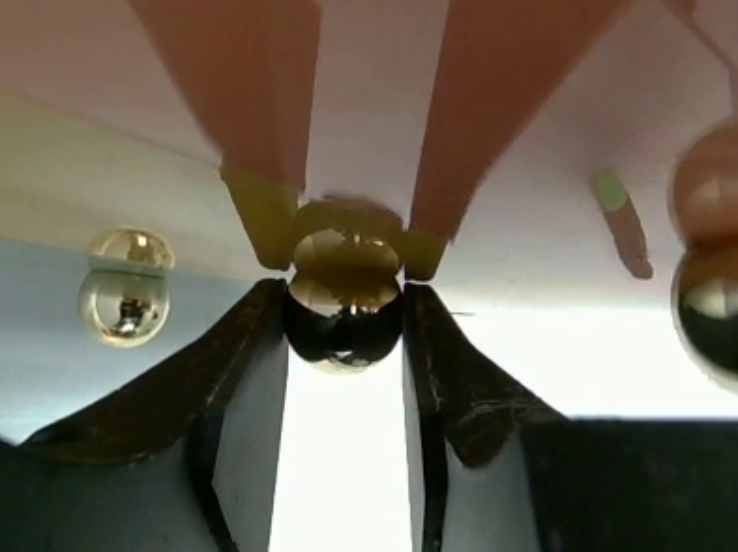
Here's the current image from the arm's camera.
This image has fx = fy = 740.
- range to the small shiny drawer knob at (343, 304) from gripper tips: 2.1 cm
